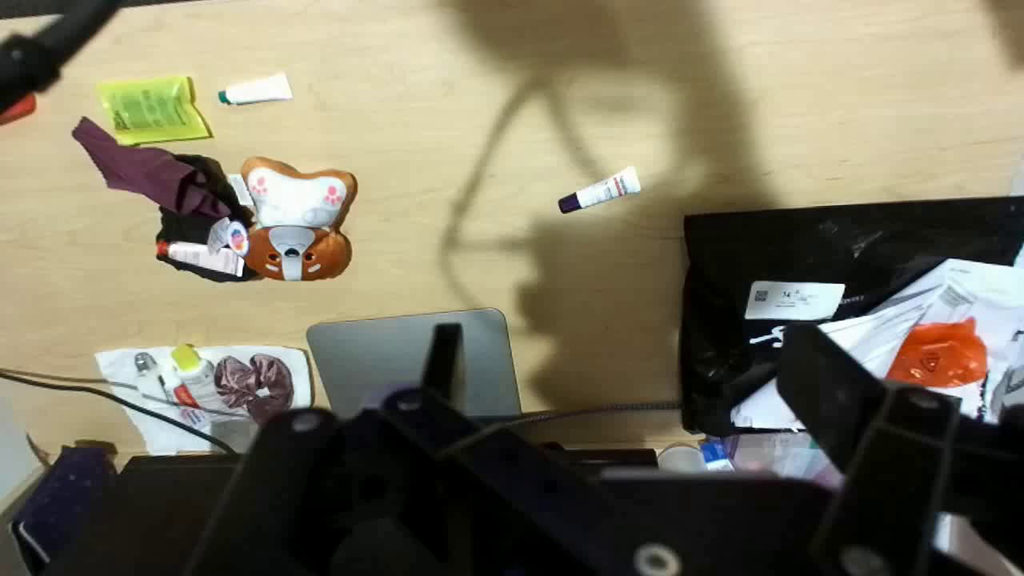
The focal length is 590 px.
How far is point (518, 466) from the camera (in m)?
0.09
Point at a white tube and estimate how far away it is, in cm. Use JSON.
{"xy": [258, 89], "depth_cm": 57.3}
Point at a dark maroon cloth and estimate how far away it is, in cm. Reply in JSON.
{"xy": [148, 172], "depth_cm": 57.4}
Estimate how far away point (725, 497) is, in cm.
9.3
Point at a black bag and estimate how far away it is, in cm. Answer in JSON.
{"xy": [744, 240], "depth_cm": 60.2}
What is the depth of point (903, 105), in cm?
55.2
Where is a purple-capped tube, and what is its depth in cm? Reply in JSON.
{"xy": [600, 189], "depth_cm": 60.4}
